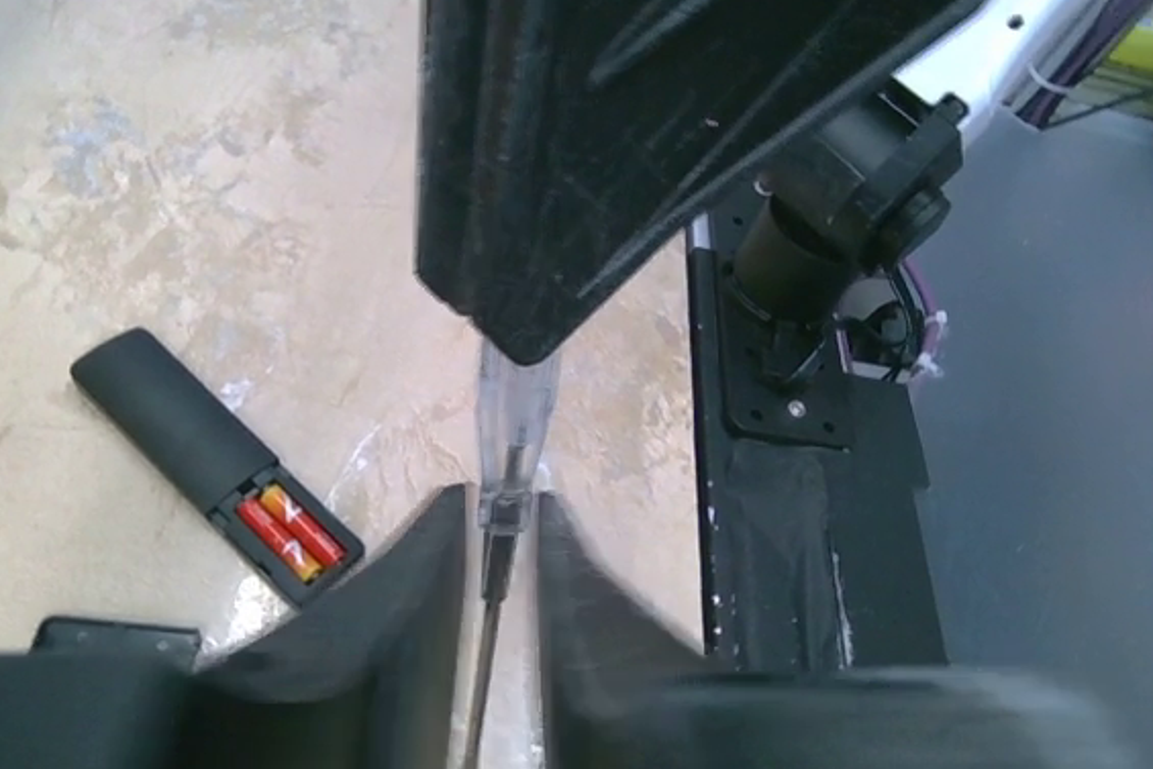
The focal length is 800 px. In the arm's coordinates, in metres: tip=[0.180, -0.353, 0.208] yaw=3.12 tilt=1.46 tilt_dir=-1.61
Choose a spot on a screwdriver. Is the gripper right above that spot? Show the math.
Screwdriver: at (515, 396)
Going straight down, the gripper lands at: (499, 515)
Offset right in the image: about -0.002 m
Offset up in the image: about 0.004 m
Image right, in the arm's axes = (cos(yaw), sin(yaw)) = (cos(3.12), sin(3.12)) = (-1.000, 0.022)
Image up, in the arm's axes = (-sin(yaw), cos(yaw)) = (-0.022, -1.000)
Move = offset right * image right + offset up * image up = -0.002 * (-1.000, 0.022) + 0.004 * (-0.022, -1.000) = (0.002, -0.004) m
Goal = tip + move = (0.180, -0.353) + (0.002, -0.004) = (0.182, -0.357) m
Distance to move = sqrt(0.002^2 + (-0.004)^2) = 0.004 m
Lined up (within 0.02 m)? 0.004 < 0.02, so yes
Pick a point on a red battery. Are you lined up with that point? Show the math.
Red battery: at (274, 498)
Going straight down, the gripper lands at: (499, 515)
Offset right in the image: about -0.073 m
Offset up in the image: about 0.086 m
Image right, in the arm's axes = (cos(yaw), sin(yaw)) = (cos(3.12), sin(3.12)) = (-1.000, 0.022)
Image up, in the arm's axes = (-sin(yaw), cos(yaw)) = (-0.022, -1.000)
Move = offset right * image right + offset up * image up = -0.073 * (-1.000, 0.022) + 0.086 * (-0.022, -1.000) = (0.071, -0.088) m
Goal = tip + move = (0.180, -0.353) + (0.071, -0.088) = (0.251, -0.441) m
Distance to move = sqrt(0.071^2 + (-0.088)^2) = 0.113 m
Lined up (within 0.02 m)? 0.113 >= 0.02, so no
